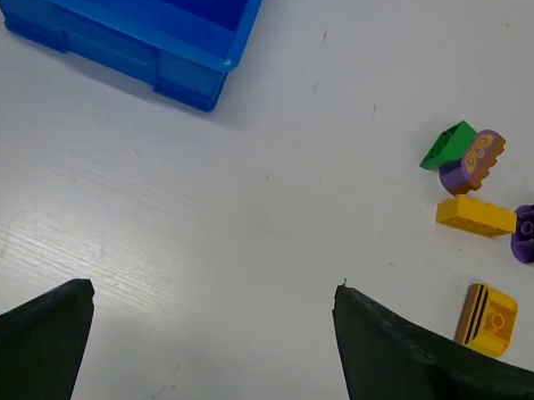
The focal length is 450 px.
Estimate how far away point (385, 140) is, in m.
0.435
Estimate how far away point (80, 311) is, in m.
0.139
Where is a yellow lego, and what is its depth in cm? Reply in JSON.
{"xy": [467, 214], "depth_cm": 40.7}
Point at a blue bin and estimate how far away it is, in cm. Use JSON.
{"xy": [110, 26], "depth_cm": 30.7}
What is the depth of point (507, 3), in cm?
49.6
